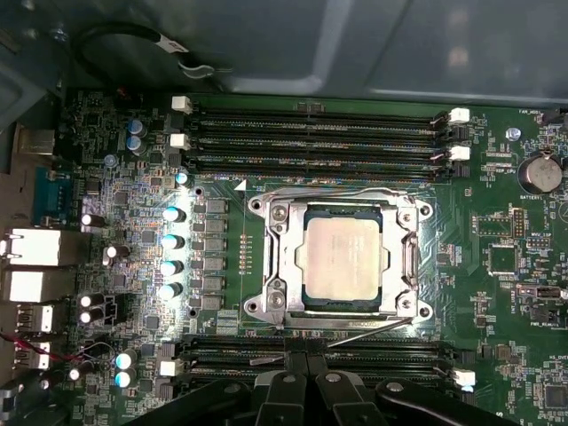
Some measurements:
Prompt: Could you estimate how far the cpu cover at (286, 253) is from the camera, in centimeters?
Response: It's 18.6 cm away.

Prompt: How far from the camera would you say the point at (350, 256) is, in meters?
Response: 0.185 m.

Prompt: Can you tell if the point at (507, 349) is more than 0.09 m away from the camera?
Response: yes

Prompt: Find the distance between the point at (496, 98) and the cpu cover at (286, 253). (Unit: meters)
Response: I get 0.147 m.

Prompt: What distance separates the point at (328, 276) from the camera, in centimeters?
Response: Maybe 18.5 cm.

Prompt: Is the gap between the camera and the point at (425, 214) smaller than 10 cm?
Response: no

